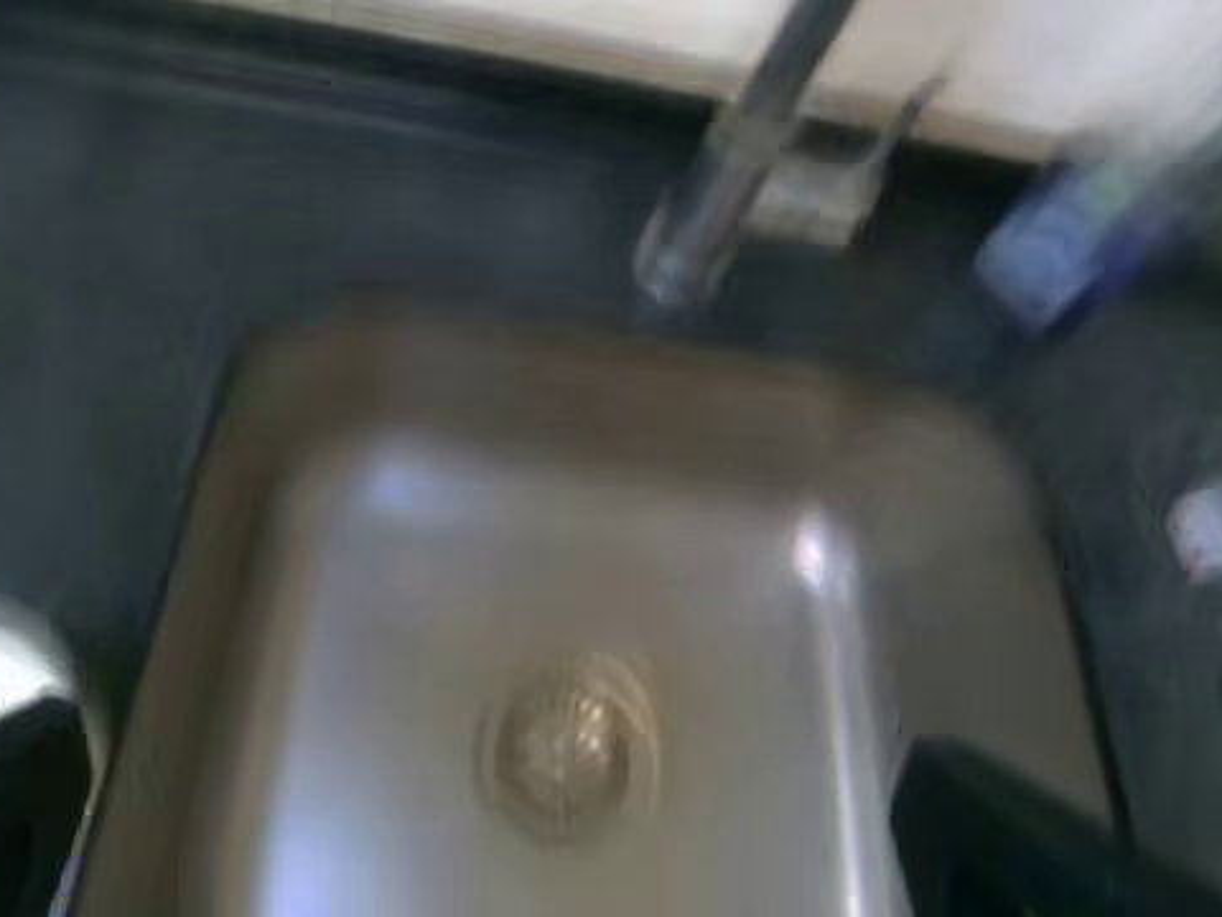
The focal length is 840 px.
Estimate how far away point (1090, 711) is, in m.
0.38
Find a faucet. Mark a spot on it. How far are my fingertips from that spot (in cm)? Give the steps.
Where the fingertips would meet: pixel (492, 762), depth ≈ 9.7 cm
Faucet: pixel (693, 227), depth ≈ 41.1 cm
Forward = object depth - fingertip depth = 41.1 - 9.7 = 31.4 cm
Right of the fingertips ≈ 10.0 cm
Down from the fingertips ≈ -15.2 cm
Distance = √(forward² + right² + down²) = √(31.4² + 10.0² + (-15.2)²) = 36.3 cm
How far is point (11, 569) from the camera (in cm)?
32.8
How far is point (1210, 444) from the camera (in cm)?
40.4
